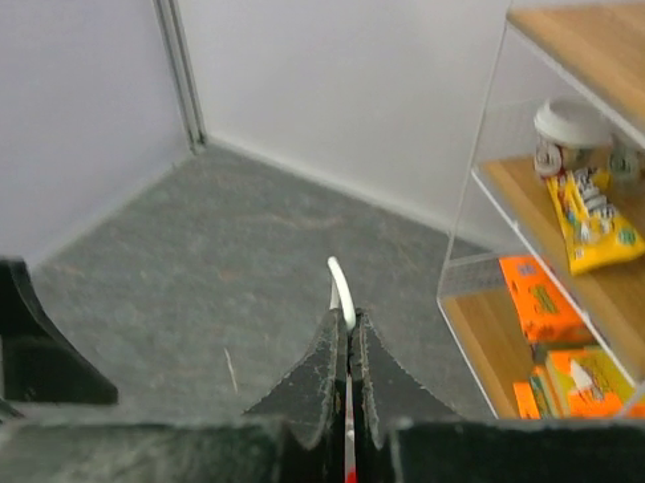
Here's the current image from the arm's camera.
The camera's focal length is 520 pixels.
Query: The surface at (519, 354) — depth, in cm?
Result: Roughly 66.1 centimetres.
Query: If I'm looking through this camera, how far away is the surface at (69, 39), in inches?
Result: Roughly 32.1 inches.
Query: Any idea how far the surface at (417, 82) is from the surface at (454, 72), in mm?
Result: Roughly 62 millimetres.
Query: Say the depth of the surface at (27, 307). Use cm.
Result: Roughly 36.0 centimetres.
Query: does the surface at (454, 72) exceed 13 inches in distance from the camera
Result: Yes.
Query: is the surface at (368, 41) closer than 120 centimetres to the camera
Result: Yes.
